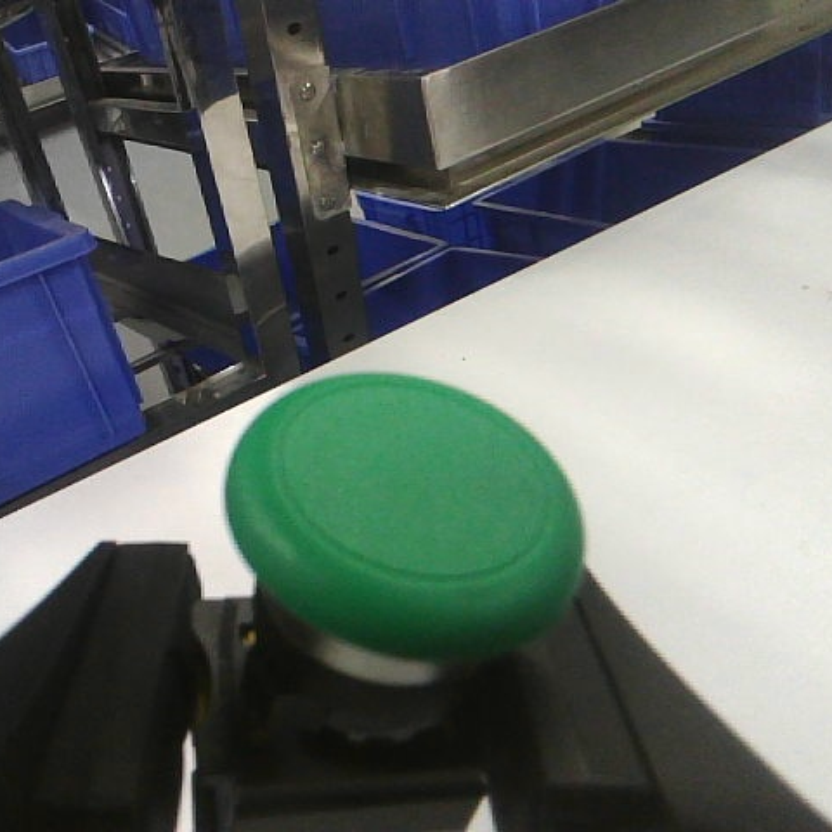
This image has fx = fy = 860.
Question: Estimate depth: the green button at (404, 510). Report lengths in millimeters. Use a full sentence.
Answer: The green button at (404, 510) is at a depth of 87 mm.

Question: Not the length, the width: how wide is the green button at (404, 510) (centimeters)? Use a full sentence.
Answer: The green button at (404, 510) is roughly 3.7 cm across.

